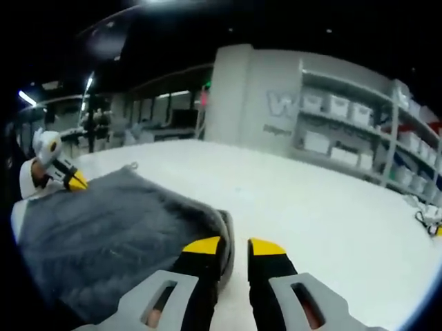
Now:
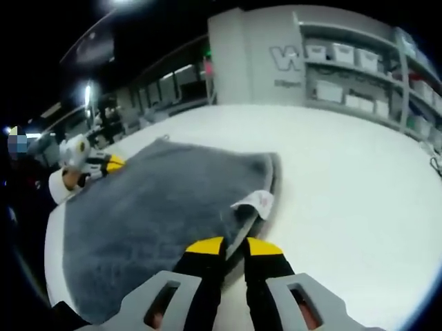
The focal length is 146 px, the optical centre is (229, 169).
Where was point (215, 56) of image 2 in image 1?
[214, 88]
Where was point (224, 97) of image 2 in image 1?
[211, 132]
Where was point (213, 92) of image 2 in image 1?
[202, 125]
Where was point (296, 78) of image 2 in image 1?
[286, 126]
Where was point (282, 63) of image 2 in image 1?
[276, 108]
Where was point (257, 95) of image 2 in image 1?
[244, 137]
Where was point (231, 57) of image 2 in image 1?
[228, 93]
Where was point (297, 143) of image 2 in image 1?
[291, 208]
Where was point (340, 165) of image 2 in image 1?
[336, 237]
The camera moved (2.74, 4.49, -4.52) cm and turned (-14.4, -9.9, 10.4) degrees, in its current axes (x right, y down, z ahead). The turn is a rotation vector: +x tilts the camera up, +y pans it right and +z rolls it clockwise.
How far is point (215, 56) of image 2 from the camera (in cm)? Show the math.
Match in image 1: (214, 88)
Lens distortion: too large to triangulate
Depth ≈ 220.2 cm
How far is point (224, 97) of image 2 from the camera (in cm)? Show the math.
Match in image 1: (211, 132)
Lens distortion: too large to triangulate
Depth ≈ 268.3 cm
